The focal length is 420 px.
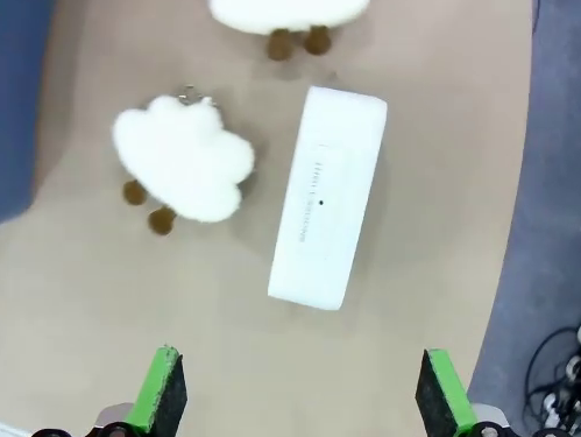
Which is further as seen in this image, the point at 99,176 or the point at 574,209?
the point at 574,209

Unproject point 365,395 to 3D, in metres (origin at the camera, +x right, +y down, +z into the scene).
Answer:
(0.065, 0.152, 0.339)

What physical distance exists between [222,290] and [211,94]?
0.495 ft

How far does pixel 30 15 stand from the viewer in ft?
0.84

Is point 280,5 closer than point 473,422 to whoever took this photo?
No

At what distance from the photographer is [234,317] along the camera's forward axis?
1.081ft

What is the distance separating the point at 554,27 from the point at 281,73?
1.27 metres

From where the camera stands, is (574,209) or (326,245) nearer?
(326,245)

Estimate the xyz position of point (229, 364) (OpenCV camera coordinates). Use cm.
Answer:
(-5.1, 12.1, 33.7)

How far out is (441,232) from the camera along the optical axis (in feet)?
1.03

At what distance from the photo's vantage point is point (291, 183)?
0.800 ft

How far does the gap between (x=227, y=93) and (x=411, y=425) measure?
0.33 metres

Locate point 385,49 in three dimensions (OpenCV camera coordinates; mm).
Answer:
(71, -127, 295)

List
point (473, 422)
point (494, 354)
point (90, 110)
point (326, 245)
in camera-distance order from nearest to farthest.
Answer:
1. point (473, 422)
2. point (326, 245)
3. point (90, 110)
4. point (494, 354)

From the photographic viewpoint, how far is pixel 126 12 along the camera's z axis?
29.3 centimetres

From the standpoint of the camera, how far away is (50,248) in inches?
12.79

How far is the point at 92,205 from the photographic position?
318 mm

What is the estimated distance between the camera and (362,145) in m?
0.24

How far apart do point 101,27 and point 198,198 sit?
0.17 metres

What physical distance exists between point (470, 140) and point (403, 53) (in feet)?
0.28

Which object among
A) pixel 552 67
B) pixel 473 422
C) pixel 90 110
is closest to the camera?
pixel 473 422

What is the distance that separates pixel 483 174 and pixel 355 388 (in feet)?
0.68

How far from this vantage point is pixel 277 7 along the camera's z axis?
0.26 metres
